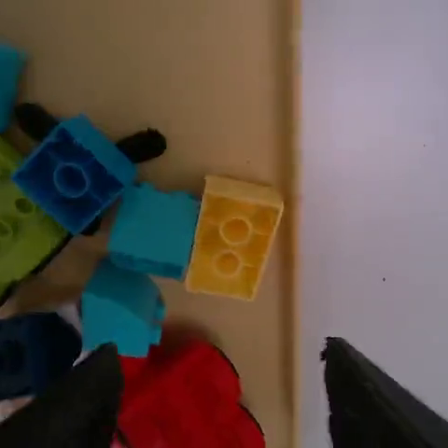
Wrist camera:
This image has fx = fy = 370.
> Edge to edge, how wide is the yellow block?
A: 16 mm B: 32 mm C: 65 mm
B
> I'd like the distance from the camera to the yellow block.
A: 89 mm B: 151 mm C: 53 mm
B
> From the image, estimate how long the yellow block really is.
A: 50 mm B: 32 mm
A
